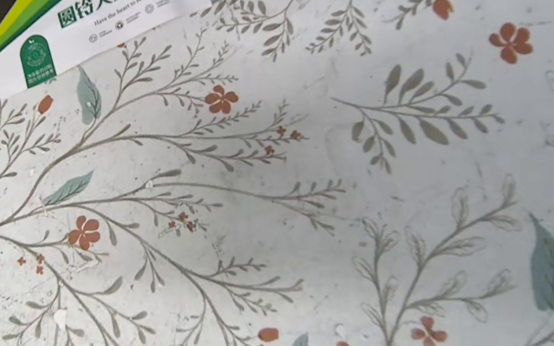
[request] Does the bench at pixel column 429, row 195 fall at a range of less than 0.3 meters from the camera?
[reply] yep
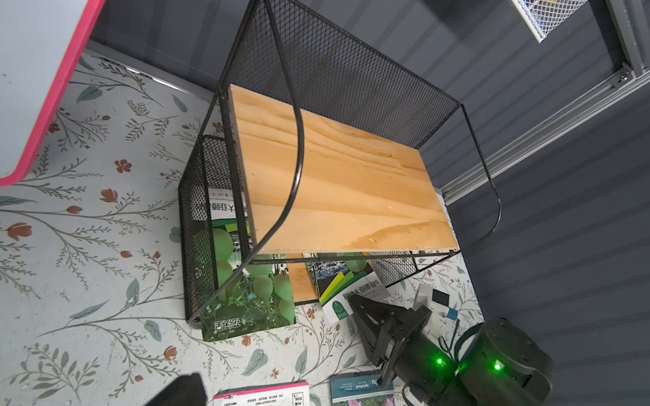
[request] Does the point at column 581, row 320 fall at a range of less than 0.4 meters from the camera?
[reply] nope
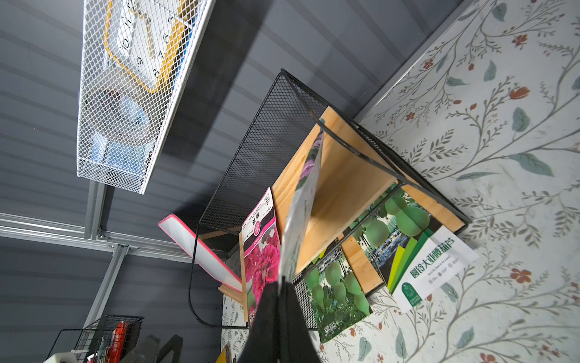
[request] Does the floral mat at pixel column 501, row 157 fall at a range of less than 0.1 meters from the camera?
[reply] nope
